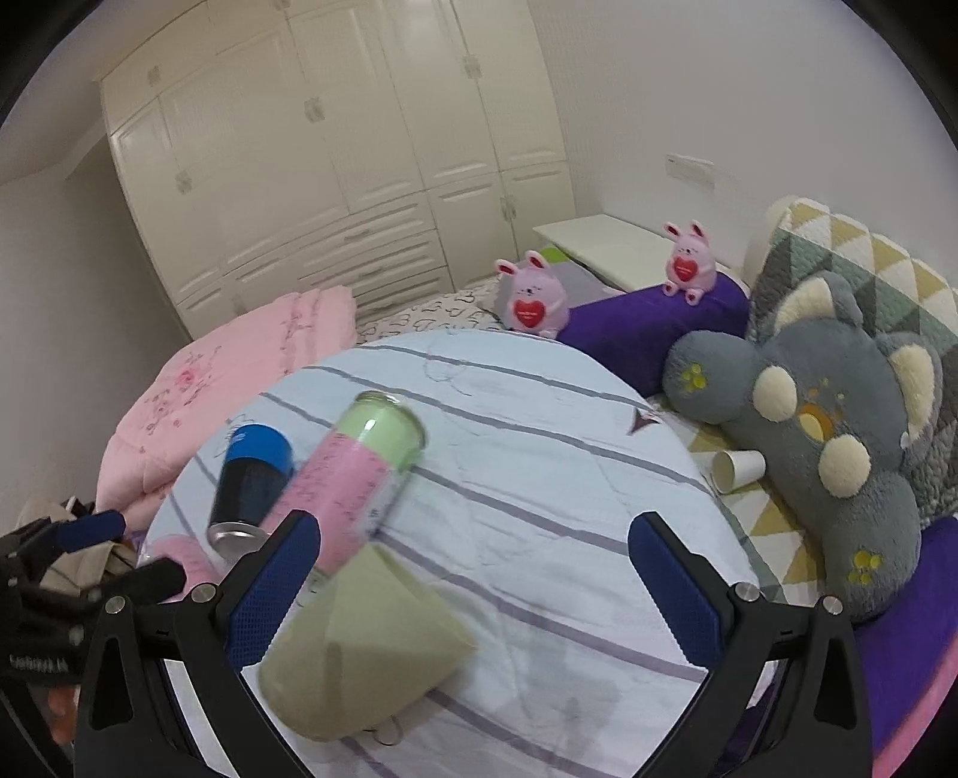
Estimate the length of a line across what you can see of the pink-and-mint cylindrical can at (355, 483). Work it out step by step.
Actual span ≈ 6.3 cm
Endpoints: (314, 450), (388, 509)
Span in pixels = √((388 - 314)² + (509 - 450)²) = 95 px
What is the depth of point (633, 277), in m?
0.959
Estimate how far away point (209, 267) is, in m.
1.527
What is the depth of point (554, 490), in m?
0.239
